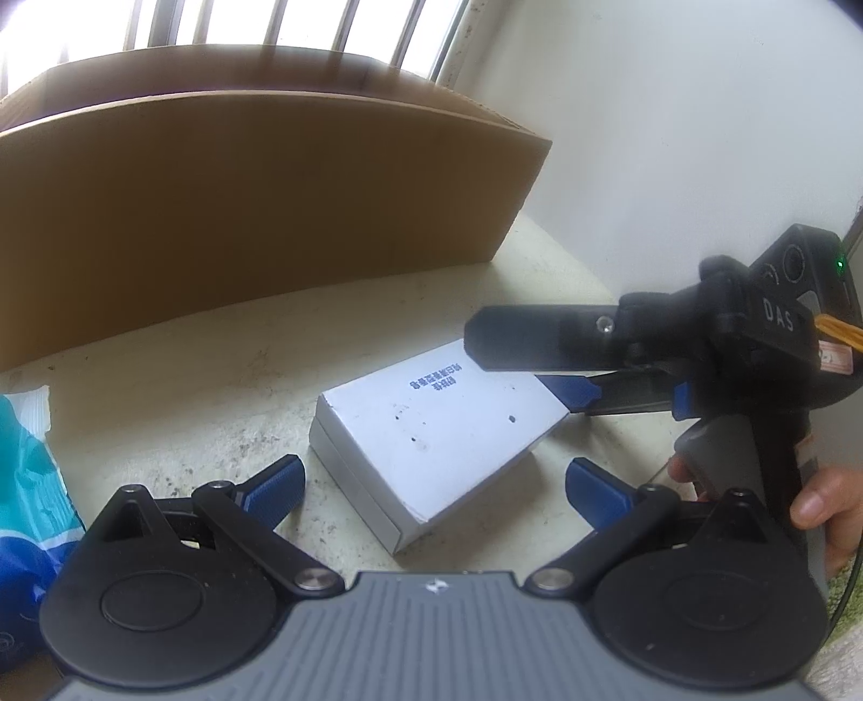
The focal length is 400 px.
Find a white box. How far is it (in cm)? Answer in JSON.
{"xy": [411, 437], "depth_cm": 14.0}
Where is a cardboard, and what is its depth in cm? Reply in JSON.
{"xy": [196, 196], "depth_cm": 14.3}
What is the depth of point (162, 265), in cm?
15.7
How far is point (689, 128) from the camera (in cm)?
42.3
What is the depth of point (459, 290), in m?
0.276
